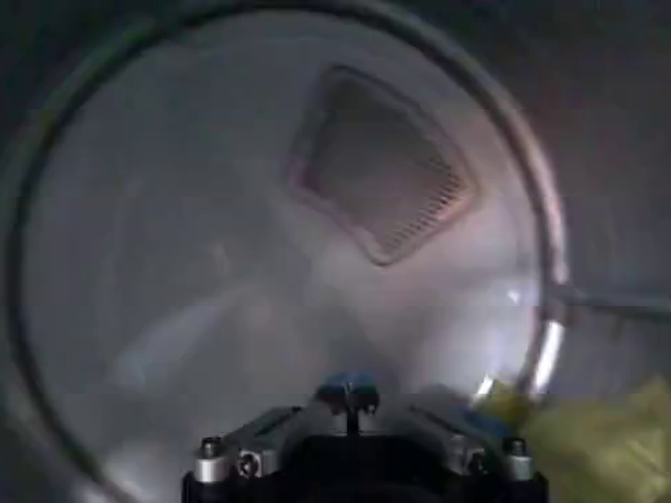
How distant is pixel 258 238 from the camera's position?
208 mm

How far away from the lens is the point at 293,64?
202mm

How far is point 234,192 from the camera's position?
8.19 inches

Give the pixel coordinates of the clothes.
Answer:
[614, 446]

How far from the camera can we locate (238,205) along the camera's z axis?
208mm

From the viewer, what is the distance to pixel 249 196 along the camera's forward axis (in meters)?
0.208
